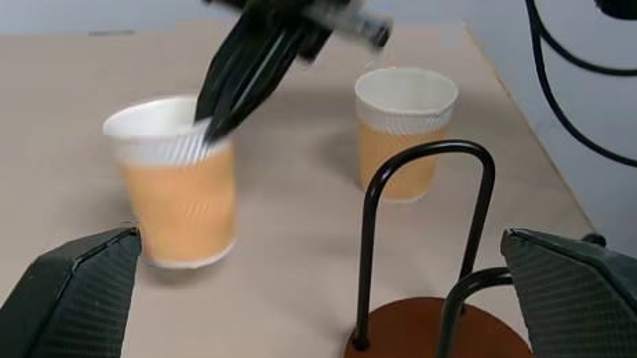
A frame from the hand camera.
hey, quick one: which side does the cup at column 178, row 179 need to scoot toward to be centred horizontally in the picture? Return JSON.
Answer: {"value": "right"}
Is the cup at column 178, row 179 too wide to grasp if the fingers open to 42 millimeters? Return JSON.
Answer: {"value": true}
